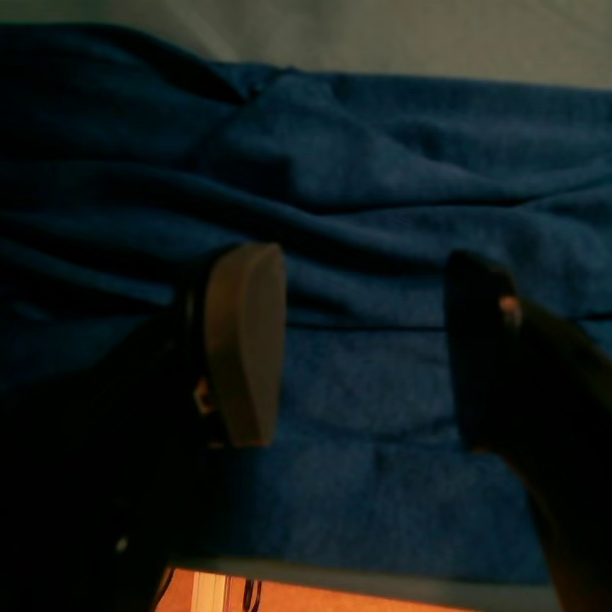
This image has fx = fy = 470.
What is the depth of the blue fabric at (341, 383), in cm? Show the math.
Actual size ≈ 21.0 cm
Edge pixels: (320, 564), (379, 76)
Size in the image = √((379 − 320)² + (564 − 76)²) = 492 px
Distance from the camera = focal length × actual size ÷ size in the image = 470 × 21.0 ÷ 492 = 20.1 cm
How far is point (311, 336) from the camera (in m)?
0.197
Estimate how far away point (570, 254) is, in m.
0.179
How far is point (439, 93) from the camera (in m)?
0.208
